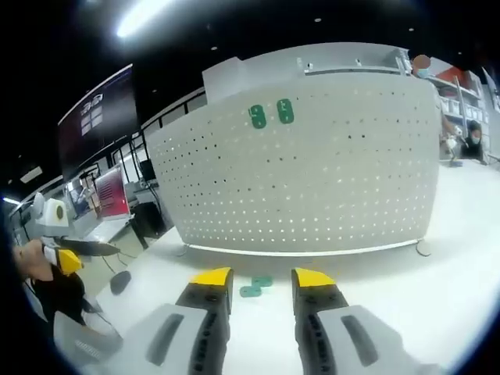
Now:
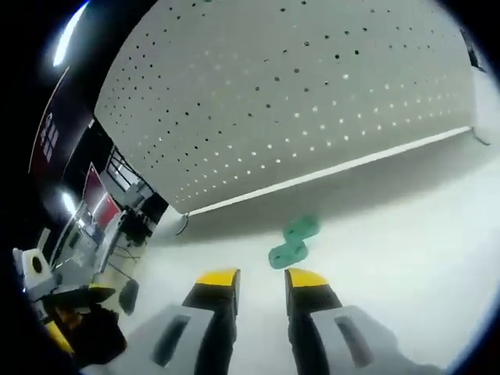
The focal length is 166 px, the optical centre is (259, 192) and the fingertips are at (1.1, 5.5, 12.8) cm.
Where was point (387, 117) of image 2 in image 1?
[360, 221]
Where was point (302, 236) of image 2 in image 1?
[261, 285]
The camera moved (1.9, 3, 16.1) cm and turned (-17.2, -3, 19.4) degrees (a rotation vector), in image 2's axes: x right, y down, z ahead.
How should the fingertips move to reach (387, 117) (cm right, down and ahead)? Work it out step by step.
In image 1: (360, 221)
Lens distortion: too large to triangulate
Estimated depth ≈ 15.1 cm
Right of the camera ≈ 16.7 cm
Down from the camera ≈ -9.7 cm
Offset = (right, down, depth) − fingertips = (16.7, -9.7, 15.1) − (1.1, 5.5, 12.8) = (15.6, -15.2, 2.3) cm
Would the fingertips close on that exact spot? no
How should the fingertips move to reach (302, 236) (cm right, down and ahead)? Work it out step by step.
In image 1: (261, 285)
Lens distortion: too large to triangulate
Estimated depth ≈ 18.3 cm
Right of the camera ≈ 5.0 cm
Down from the camera ≈ 5.2 cm
Offset = (right, down, depth) − fingertips = (5.0, 5.2, 18.3) − (1.1, 5.5, 12.8) = (3.9, -0.3, 5.5) cm
Would the fingertips close on that exact spot? no
